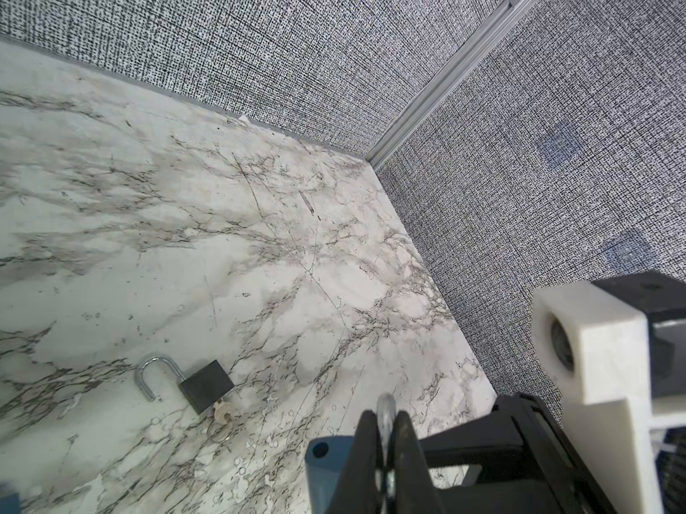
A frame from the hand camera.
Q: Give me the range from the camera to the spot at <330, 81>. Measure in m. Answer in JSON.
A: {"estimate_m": 0.564}
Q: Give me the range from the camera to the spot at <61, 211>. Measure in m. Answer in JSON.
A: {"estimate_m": 0.275}
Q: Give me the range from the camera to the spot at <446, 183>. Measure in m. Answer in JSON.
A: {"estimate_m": 0.686}
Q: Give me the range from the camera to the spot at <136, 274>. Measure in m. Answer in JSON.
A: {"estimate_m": 0.281}
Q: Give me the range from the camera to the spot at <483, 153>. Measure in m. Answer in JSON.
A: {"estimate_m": 0.626}
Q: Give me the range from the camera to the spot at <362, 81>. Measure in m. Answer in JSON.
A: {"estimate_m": 0.595}
